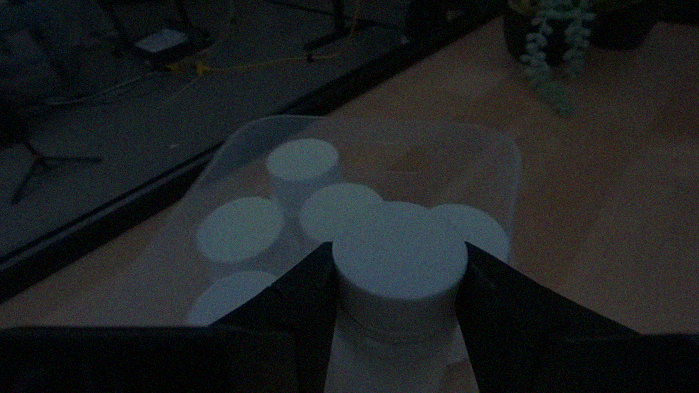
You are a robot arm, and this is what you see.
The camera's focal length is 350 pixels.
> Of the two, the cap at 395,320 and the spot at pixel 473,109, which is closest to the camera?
The cap at 395,320.
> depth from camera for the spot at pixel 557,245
About 21.8 centimetres.
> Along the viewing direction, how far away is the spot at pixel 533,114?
About 33.0 centimetres.
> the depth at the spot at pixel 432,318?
About 8.9 centimetres.
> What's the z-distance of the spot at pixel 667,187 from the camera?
About 25.0 centimetres.
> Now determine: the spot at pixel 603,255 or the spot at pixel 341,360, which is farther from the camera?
The spot at pixel 603,255.
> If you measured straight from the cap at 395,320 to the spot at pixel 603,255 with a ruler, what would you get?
About 18.6 centimetres.
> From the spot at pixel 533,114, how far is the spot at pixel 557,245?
About 16.2 centimetres.
